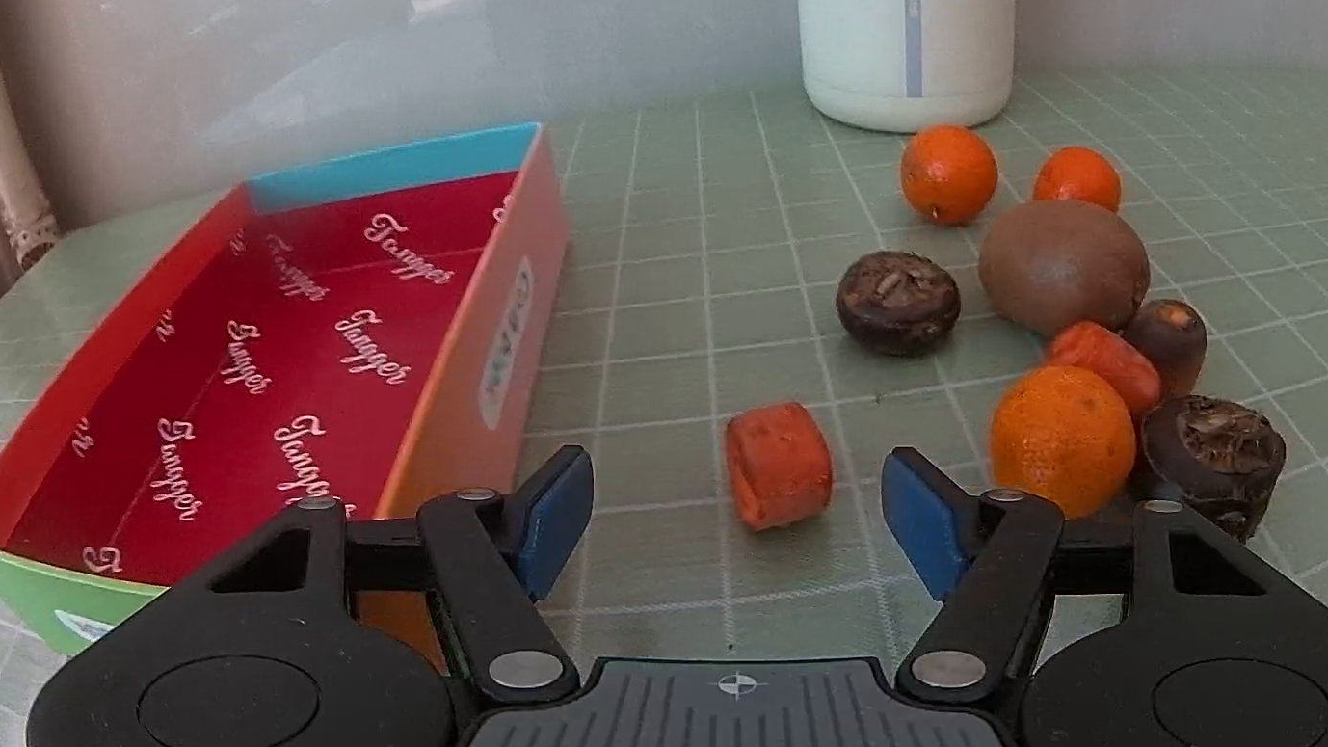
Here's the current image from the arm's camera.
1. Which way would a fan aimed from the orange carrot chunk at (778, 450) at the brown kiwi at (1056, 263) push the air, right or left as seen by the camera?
Right.
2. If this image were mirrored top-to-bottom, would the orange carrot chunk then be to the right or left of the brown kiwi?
Left.
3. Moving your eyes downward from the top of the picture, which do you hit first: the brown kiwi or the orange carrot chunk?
The brown kiwi.
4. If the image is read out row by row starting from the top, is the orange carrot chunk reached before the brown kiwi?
No.
